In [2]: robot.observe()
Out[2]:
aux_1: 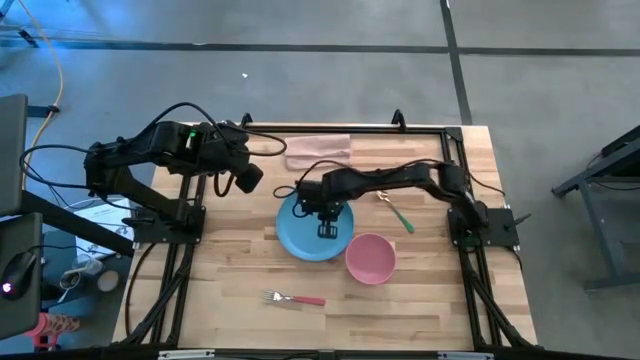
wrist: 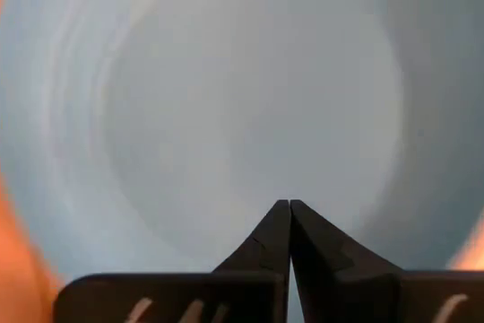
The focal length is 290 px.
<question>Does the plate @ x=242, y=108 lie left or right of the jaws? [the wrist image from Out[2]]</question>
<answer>left</answer>
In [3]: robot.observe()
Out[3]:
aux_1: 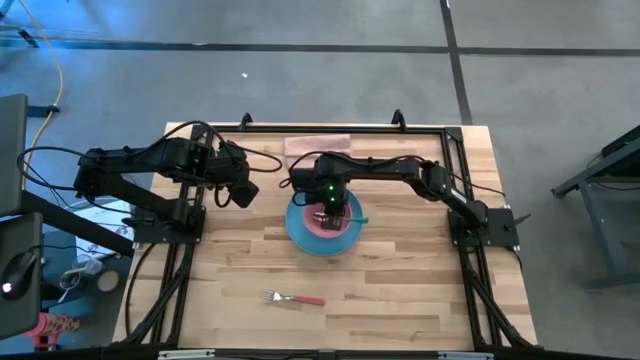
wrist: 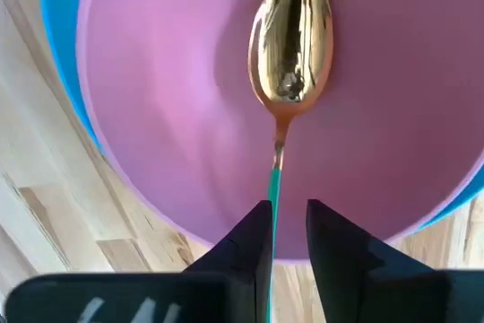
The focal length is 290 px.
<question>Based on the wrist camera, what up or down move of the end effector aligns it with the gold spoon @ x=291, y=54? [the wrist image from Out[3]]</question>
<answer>up: 0.055 m</answer>
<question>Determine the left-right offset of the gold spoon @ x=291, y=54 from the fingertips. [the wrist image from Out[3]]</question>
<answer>right: 0.002 m</answer>
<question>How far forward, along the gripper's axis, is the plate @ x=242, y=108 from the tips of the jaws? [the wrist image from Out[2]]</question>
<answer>0.077 m</answer>
